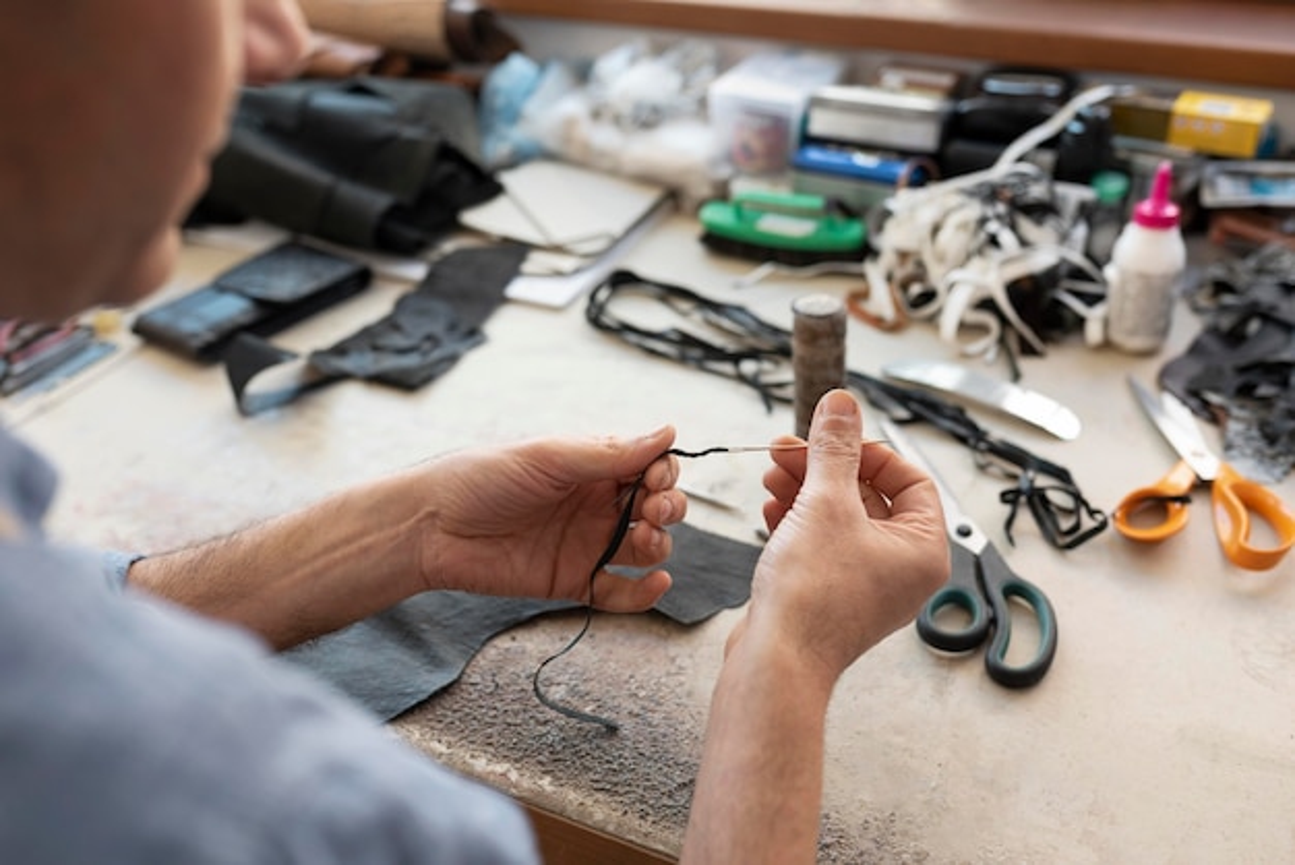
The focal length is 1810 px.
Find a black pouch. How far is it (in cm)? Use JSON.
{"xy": [253, 301], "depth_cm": 137.4}
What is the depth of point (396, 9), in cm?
158.0
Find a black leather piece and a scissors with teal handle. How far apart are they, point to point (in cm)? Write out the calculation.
Black leather piece: pixel (474, 619), depth: about 108.3 cm
Scissors with teal handle: pixel (979, 590), depth: about 106.1 cm
Offset in the image plane: about 29.8 cm
Depth offset = 108.3 - 106.1 = 2.2 cm
Distance = sqrt(offset in the image plane^2 + depth offset^2) = sqrt(29.8^2 + 2.2^2) = 29.9 cm
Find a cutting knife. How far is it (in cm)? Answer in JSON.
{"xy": [989, 394], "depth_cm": 120.3}
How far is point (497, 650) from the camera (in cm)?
106.7
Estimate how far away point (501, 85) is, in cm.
158.2
